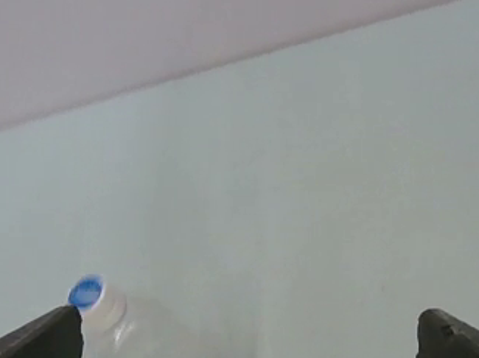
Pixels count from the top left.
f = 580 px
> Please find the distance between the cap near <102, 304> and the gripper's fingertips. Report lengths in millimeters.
roughly 215 millimeters
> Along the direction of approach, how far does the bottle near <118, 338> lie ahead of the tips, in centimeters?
About 11.2 centimeters along the axis.
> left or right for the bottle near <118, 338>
Pretty sure it's left.
